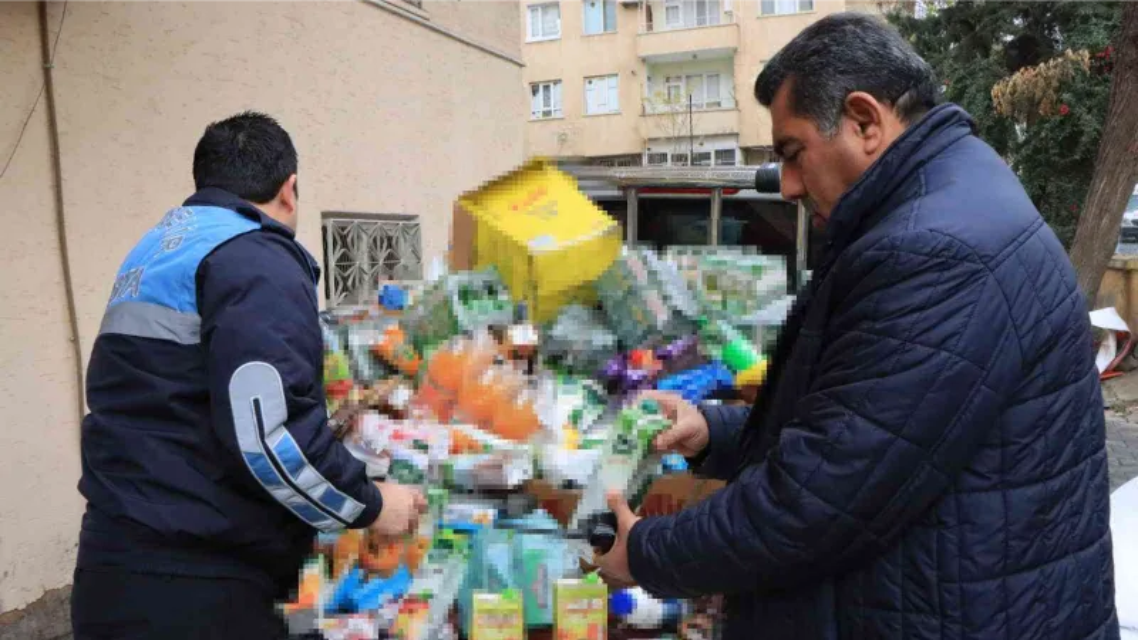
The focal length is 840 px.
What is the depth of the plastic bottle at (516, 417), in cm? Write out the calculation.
Edge pixels: (491, 425), (540, 425)
Actual size ≈ 12.4 cm
Apparent size = 540 - 491 = 49 px
Distance from the camera = focal length · actual size / apparent size = 840 · 12.4 / 49 = 212.6 cm
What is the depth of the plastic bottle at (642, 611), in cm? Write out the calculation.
Edge pixels: (608, 596), (681, 618)
Actual size ≈ 18.0 cm
Apparent size = √((681 - 608)² + (618 - 596)²) = 76 px
Distance from the camera = focal length · actual size / apparent size = 840 · 18.0 / 76 = 198.9 cm
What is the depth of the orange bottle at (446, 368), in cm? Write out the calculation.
Edge pixels: (451, 343), (451, 392)
Actual size ≈ 13.4 cm
Apparent size = 392 - 343 = 49 px
Distance from the camera = focal length · actual size / apparent size = 840 · 13.4 / 49 = 229.7 cm
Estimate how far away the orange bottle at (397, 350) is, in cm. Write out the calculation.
Edge pixels: (380, 336), (419, 367)
Actual size ≈ 15.1 cm
Apparent size = √((419 - 380)² + (367 - 336)²) = 50 px
Distance from the camera = focal length · actual size / apparent size = 840 · 15.1 / 50 = 253.7 cm
